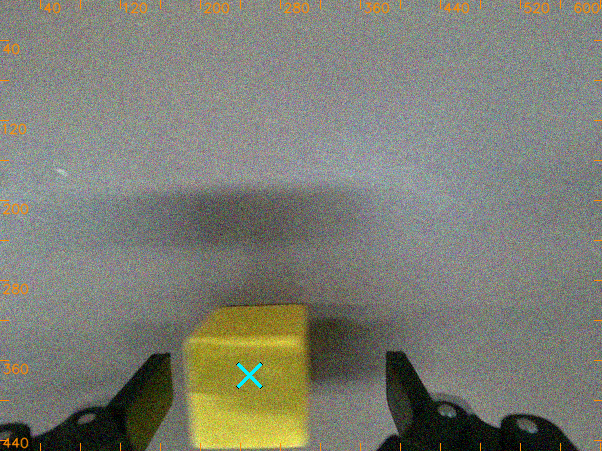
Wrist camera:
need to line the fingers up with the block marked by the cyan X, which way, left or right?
left
